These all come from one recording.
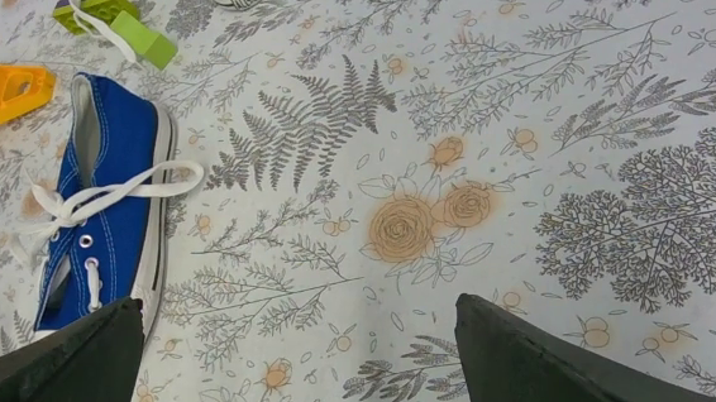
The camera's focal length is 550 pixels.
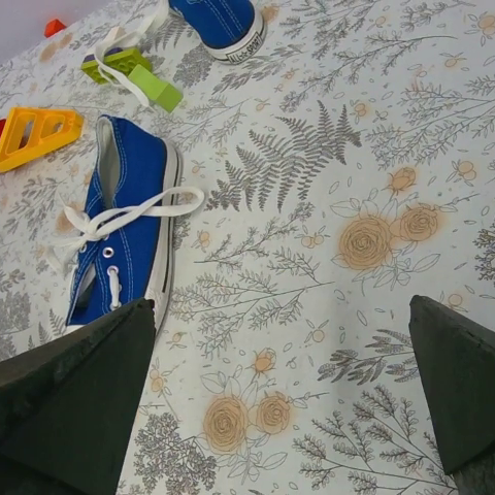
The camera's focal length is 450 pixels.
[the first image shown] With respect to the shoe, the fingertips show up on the right side of the frame.
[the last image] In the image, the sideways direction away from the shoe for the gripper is right.
